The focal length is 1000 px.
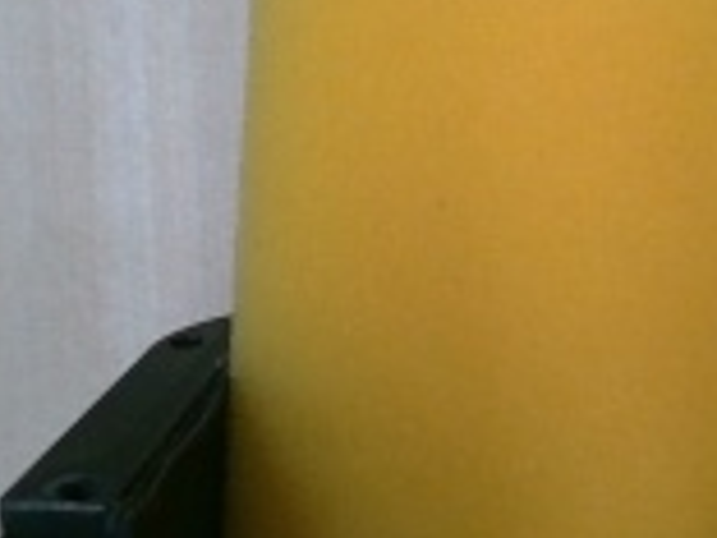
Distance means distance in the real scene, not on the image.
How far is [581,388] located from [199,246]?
0.128 metres

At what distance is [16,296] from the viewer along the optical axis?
0.199 meters

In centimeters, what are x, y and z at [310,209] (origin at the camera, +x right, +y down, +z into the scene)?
(-0.3, -0.5, 8.2)

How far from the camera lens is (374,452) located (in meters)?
0.079

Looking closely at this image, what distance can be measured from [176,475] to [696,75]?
0.050 m

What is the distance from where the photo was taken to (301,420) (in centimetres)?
8.2

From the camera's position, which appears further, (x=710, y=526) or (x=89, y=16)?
(x=89, y=16)

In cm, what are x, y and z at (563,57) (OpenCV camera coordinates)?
(1.6, -1.7, 7.8)

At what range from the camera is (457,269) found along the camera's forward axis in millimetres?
78

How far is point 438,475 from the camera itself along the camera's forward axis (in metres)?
0.078

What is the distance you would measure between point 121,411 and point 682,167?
48mm

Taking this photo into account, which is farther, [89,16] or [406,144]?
[89,16]

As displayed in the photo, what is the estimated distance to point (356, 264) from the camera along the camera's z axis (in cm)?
8.0

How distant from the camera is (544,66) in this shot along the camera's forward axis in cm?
7.8

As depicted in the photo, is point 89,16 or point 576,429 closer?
point 576,429

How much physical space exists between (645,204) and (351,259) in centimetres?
2.4

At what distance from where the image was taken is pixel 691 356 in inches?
2.92

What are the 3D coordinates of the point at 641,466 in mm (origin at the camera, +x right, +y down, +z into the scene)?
(22, 15, 74)

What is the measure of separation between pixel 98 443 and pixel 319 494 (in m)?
0.017

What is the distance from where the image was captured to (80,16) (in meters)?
0.201
